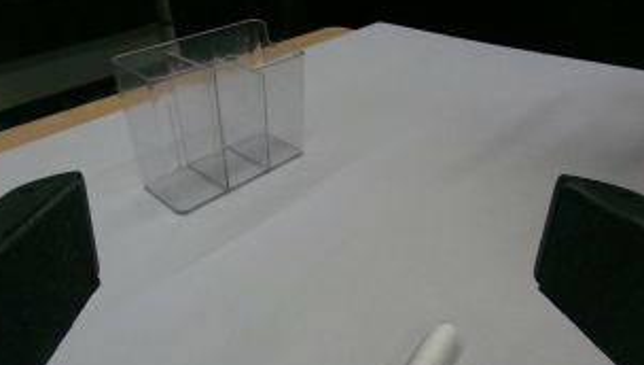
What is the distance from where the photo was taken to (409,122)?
45.4 cm

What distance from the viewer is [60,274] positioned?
0.07m

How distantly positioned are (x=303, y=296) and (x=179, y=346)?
74 mm

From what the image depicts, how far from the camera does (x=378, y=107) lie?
0.49 m

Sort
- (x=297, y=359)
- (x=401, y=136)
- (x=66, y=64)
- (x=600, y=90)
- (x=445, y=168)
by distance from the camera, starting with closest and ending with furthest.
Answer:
(x=297, y=359), (x=445, y=168), (x=401, y=136), (x=600, y=90), (x=66, y=64)

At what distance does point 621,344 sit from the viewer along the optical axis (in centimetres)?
7.0

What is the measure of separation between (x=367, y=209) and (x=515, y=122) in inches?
8.04

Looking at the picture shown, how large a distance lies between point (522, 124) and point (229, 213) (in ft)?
0.94

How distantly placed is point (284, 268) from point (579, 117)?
33.3cm

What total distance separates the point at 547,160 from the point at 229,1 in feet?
8.22

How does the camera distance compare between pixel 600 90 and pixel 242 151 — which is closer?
pixel 242 151

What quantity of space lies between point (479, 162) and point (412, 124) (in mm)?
86

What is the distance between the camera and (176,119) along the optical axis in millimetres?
294

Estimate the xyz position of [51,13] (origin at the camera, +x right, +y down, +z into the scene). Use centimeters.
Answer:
(-95.0, -59.3, 156.7)

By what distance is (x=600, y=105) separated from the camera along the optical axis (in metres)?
0.48

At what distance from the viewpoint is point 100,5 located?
1.68 metres

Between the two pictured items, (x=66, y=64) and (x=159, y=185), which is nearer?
(x=159, y=185)

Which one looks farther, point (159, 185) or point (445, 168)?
point (445, 168)

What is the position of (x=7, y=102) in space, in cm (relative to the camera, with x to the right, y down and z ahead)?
(-110.3, -28.0, 153.1)

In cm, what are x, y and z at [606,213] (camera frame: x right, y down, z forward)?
(4.2, 0.5, 7.1)

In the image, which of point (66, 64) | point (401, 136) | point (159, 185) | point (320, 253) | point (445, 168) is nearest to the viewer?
point (320, 253)

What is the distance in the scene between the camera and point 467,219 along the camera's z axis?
12.69 inches

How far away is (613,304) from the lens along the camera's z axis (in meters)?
0.07
